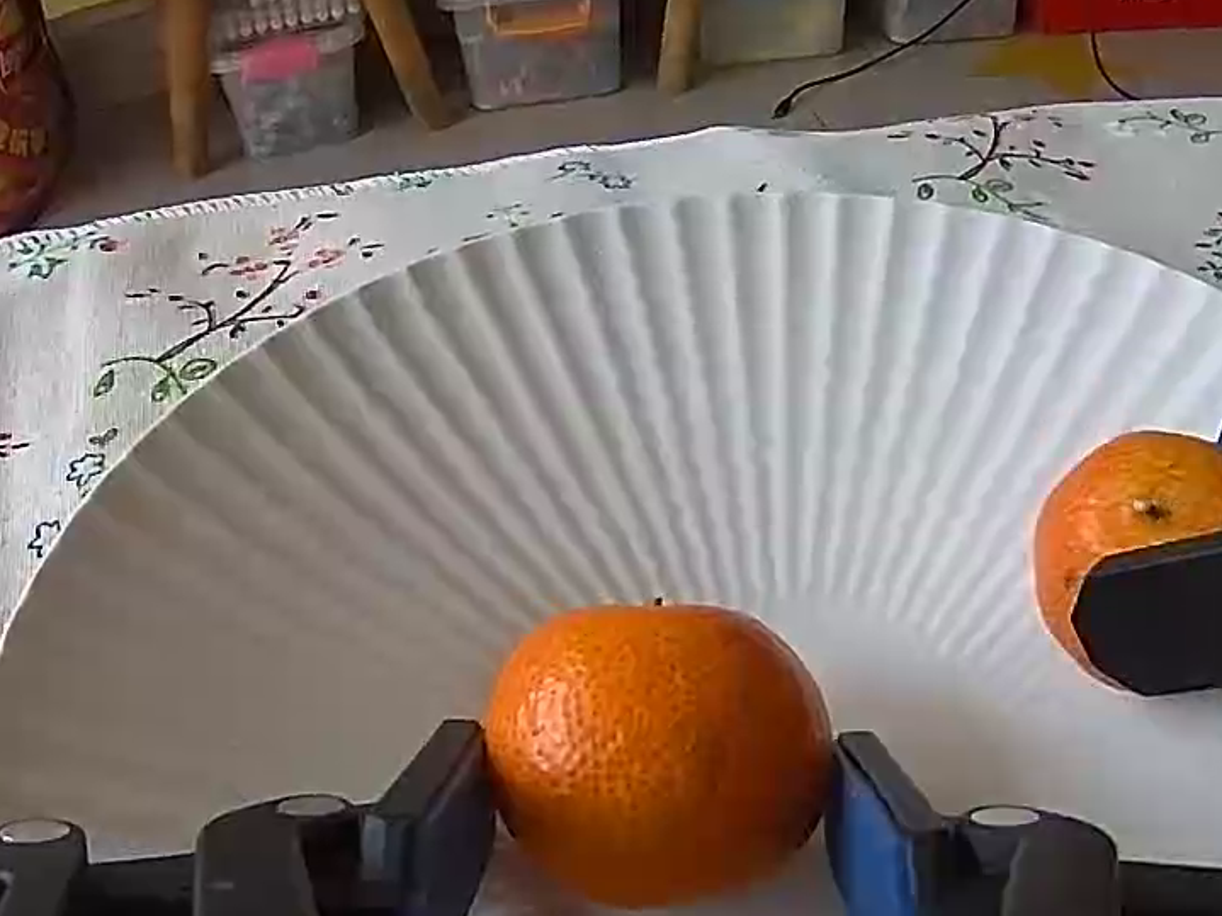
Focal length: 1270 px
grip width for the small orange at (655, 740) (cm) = 3.8
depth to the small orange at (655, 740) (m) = 0.133
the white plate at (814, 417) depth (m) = 0.214
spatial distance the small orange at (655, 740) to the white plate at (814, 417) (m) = 0.093
